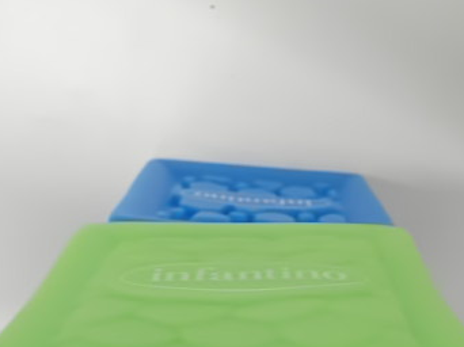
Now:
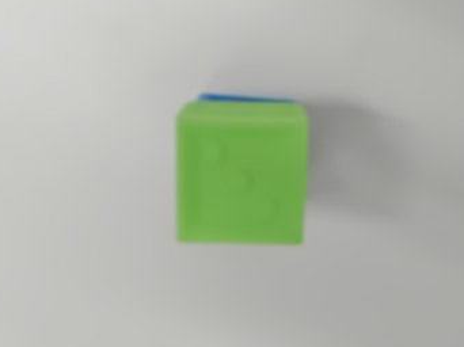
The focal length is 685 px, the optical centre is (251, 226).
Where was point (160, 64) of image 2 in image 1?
[67, 103]
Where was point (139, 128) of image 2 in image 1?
[26, 239]
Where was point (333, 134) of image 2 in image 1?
[449, 252]
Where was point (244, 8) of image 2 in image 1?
out of view
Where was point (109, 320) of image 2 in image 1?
out of view
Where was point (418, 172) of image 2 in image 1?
out of view
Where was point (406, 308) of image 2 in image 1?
out of view
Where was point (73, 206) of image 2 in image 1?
out of view
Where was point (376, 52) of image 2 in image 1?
out of view
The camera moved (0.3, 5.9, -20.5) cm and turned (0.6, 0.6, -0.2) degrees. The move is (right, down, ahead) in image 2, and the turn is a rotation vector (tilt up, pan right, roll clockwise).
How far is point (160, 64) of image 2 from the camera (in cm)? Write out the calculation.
Same point in image 1: (67, 103)
Lens distortion: small
With the camera's turn undone = (67, 103) rotated by (-0.6, -0.6, 0.2) degrees = (60, 109)
Parallax in x = 60 - 160 = -100 px
Pixels from centre = 60 - 251 = -191 px
Depth = (focal length * move right - pixels from centre * move ahead) / parallax = (685 * 0.3 - (-191) * (-20.5)) / (-100) = (205.5 - 3915.5) / (-100) = -3710 / (-100) = 37.1 cm
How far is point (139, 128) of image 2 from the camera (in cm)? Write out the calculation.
Same point in image 1: (26, 239)
Lens distortion: small
With the camera's turn undone = (26, 239) rotated by (-0.6, -0.6, 0.2) degrees = (18, 245)
Parallax in x = 18 - 139 = -121 px
Pixels from centre = 18 - 251 = -233 px
Depth = (focal length * move right - pixels from centre * move ahead) / parallax = (685 * 0.3 - (-233) * (-20.5)) / (-121) = (205.5 - 4776.5) / (-121) = -4571 / (-121) = 37.8 cm
